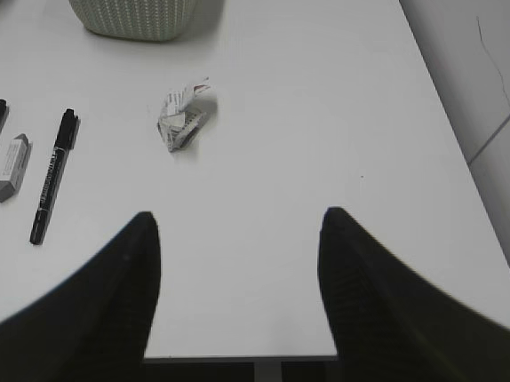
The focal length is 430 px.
the waste paper located at column 180, row 115 distance (gripper tips) ... 318 mm
